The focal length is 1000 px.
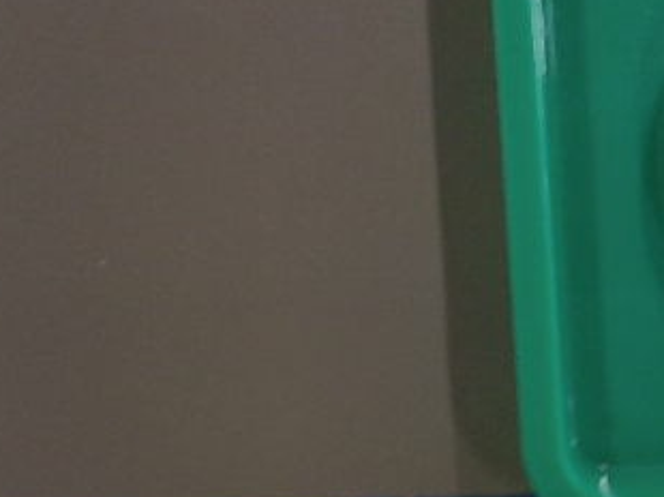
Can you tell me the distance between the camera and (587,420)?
0.350m

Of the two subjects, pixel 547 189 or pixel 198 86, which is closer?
pixel 547 189

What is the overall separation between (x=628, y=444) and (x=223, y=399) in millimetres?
147

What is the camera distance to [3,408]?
0.359 metres

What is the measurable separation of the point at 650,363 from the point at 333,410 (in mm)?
117

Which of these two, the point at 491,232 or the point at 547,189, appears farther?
the point at 491,232

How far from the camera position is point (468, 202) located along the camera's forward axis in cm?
36.4

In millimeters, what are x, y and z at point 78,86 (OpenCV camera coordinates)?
(-90, -57, 373)

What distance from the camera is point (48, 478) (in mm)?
356

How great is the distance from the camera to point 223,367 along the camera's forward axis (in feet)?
1.180

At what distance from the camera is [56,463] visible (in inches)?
14.04

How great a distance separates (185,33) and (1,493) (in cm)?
17.7

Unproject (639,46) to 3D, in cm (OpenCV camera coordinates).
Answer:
(11.3, -7.4, 36.9)

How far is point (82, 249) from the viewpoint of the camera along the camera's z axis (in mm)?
365

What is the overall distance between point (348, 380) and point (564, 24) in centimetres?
15.2

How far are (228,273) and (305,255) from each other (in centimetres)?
2.8

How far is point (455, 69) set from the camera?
37.0cm

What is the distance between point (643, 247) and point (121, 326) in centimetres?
19.1

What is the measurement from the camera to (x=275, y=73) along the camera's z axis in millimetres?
373

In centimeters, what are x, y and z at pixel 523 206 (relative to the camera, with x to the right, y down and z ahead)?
(6.5, -1.4, 33.8)

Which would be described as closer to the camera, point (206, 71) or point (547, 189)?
point (547, 189)
